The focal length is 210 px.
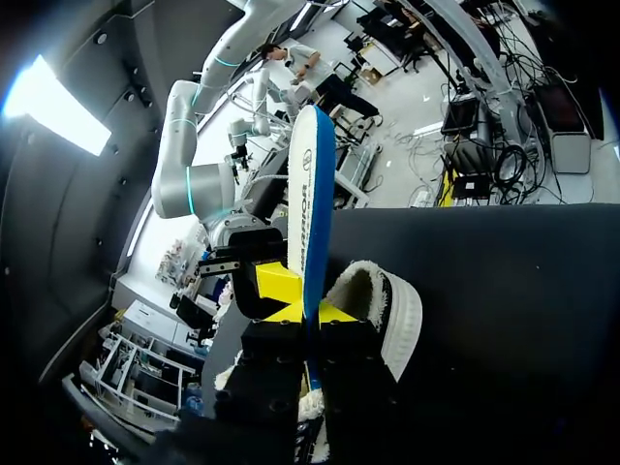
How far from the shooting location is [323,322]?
93 mm

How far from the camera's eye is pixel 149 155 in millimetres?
3137

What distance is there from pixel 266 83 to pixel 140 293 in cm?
466.5

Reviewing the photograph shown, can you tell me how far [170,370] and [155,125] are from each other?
4590mm

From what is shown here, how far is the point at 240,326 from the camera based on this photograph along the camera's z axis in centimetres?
43.1

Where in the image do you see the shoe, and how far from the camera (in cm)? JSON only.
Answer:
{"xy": [390, 313], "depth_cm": 10.9}

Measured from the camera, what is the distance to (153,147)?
3154 mm

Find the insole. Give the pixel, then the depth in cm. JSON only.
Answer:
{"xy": [313, 184], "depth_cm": 9.2}

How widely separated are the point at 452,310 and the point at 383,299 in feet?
0.195

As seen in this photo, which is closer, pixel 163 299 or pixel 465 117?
pixel 465 117

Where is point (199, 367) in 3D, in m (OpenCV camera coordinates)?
(-1.929, 2.385, 2.497)

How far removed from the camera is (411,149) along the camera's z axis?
1.474 metres

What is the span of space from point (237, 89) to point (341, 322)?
560.7 cm

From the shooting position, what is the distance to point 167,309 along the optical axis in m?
3.340

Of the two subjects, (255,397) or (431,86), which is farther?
(431,86)

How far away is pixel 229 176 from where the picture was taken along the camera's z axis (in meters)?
0.345

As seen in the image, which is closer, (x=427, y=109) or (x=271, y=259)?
(x=271, y=259)

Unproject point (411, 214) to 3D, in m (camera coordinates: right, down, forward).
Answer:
(0.104, -0.014, 0.197)

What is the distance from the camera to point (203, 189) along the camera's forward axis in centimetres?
32.4
